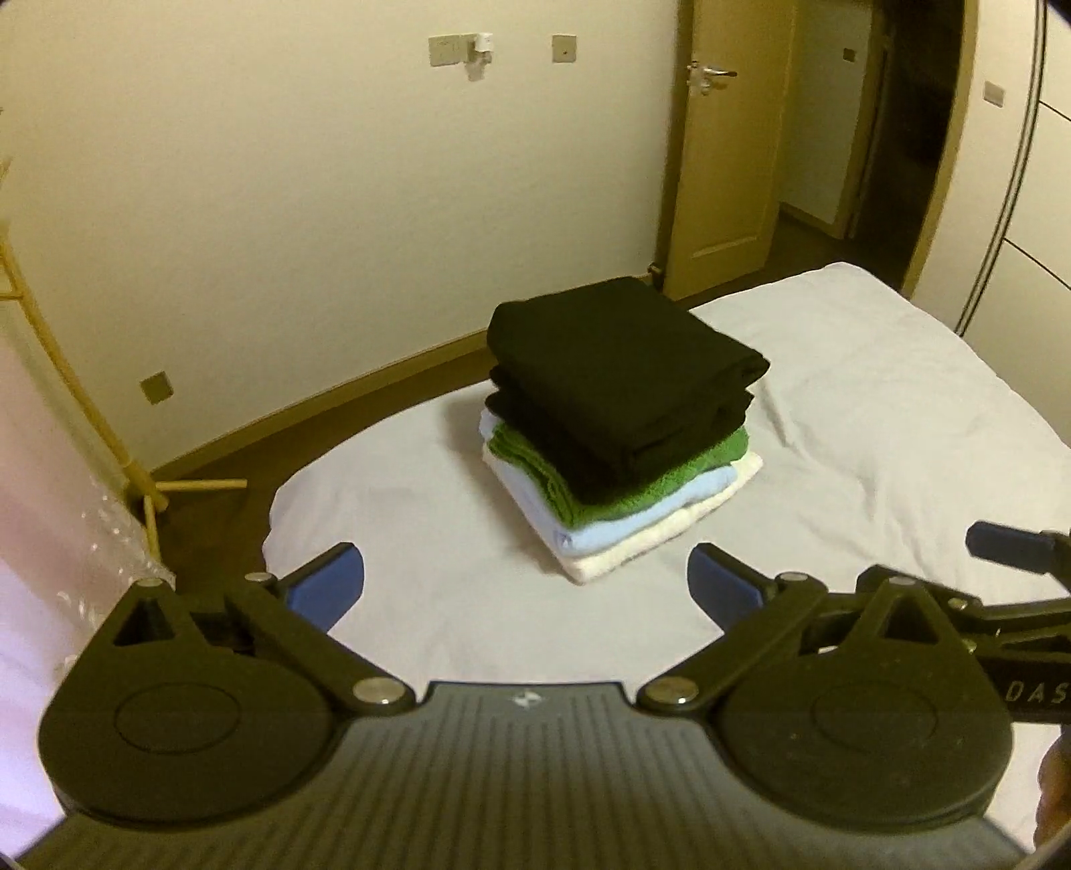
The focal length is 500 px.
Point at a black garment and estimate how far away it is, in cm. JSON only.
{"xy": [596, 481], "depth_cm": 44.3}
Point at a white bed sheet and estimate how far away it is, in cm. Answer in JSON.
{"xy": [890, 439], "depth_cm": 61.7}
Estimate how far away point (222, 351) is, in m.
1.167
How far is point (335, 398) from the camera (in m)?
1.463
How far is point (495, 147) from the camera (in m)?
1.242
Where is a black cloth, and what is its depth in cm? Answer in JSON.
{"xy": [608, 361], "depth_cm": 46.0}
